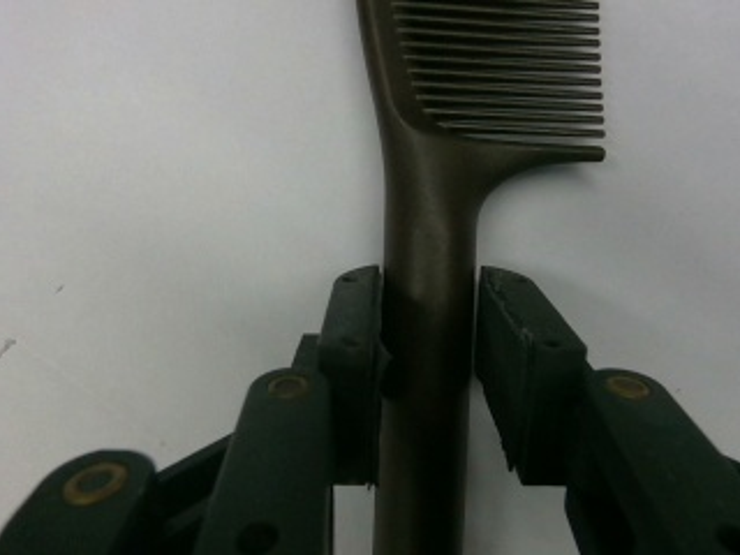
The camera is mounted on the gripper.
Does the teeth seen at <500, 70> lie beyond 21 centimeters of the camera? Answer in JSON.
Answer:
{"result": false}
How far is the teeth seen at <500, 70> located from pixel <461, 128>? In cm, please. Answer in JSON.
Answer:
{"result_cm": 1.2}
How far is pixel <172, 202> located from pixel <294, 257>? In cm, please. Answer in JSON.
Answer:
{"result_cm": 3.0}
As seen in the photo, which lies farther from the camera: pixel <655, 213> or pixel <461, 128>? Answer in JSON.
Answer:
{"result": "pixel <655, 213>"}
